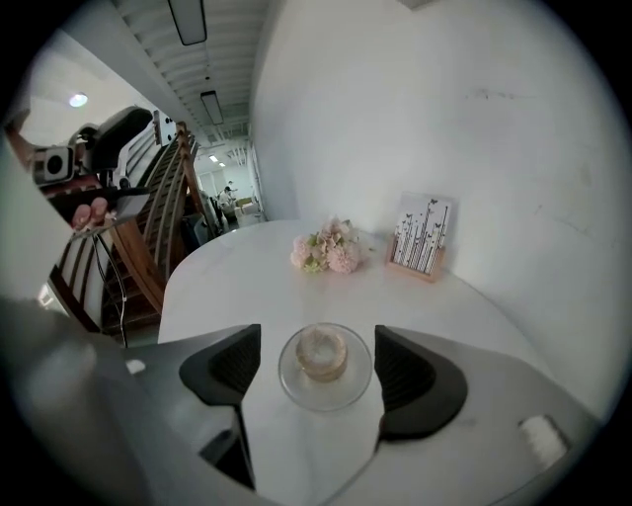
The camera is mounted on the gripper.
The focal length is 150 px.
Depth to point (430, 279), please. A rough figure will do. 231mm
Please determine whether point (364, 206) is closer to the camera than point (191, 156). Yep
What's the depth to point (417, 259)? A rough figure will do. 249mm
Please report the distance between the lens and point (418, 147). A rough figure will do. 222mm
